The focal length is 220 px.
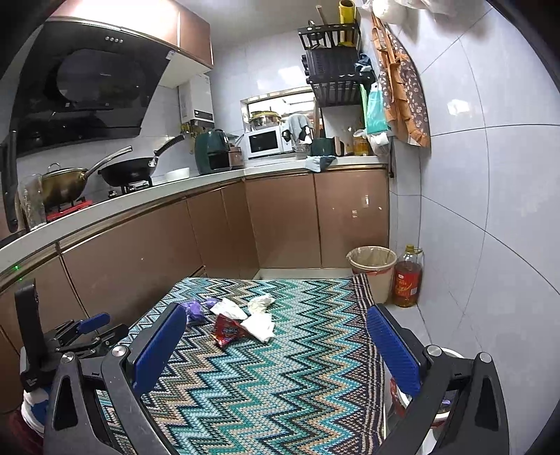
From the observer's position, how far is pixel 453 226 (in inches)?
24.36

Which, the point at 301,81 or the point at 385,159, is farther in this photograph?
the point at 301,81

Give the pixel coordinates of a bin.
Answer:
(373,266)

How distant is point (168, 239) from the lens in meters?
0.72

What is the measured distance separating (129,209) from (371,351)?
72.6cm

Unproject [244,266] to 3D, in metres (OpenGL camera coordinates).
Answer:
(-0.203, -0.143, -1.329)

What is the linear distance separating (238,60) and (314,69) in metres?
1.01

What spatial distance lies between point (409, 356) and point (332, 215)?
4.177ft

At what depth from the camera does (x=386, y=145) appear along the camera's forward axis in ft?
3.01

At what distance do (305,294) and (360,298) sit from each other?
14.2 cm

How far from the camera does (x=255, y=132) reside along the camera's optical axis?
5.654 feet

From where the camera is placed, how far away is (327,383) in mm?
288

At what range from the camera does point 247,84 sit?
5.175 feet

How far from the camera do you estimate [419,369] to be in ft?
0.19

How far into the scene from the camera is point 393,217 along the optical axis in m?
1.11

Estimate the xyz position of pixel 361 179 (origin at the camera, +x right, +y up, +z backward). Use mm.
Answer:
(497, 376, -1156)

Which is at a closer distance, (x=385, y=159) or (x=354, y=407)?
(x=354, y=407)

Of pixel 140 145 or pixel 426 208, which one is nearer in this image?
pixel 426 208
